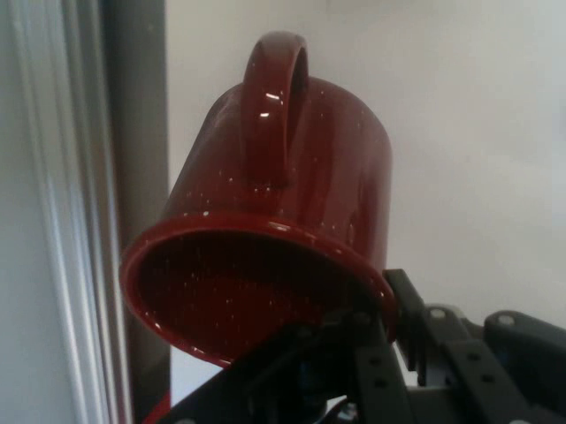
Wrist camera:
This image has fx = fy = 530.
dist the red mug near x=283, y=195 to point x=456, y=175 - 9.3 in
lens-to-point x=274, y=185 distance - 5.7 in
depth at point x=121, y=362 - 23.6 in
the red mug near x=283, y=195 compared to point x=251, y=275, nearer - The red mug near x=283, y=195
